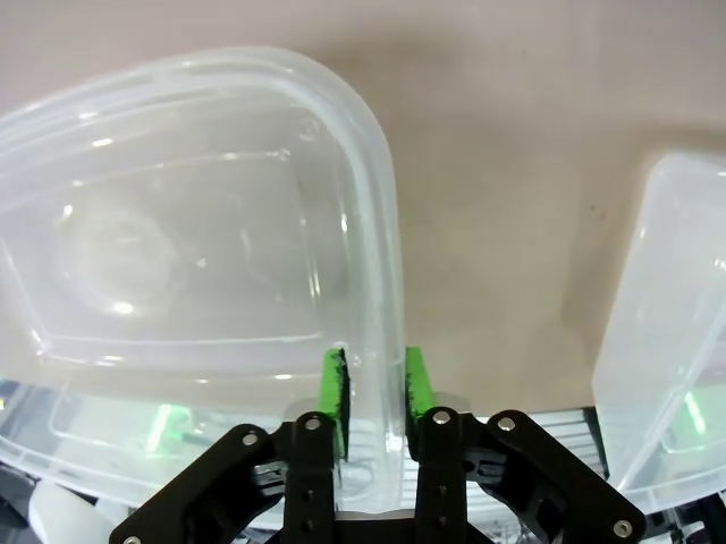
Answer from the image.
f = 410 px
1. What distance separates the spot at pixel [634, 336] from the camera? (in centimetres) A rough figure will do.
23 cm.
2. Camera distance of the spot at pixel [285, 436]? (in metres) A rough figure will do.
0.10 m.
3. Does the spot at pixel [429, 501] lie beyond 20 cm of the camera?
No.
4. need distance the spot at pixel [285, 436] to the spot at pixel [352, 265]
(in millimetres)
117 mm.
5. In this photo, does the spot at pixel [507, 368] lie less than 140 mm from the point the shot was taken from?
No.
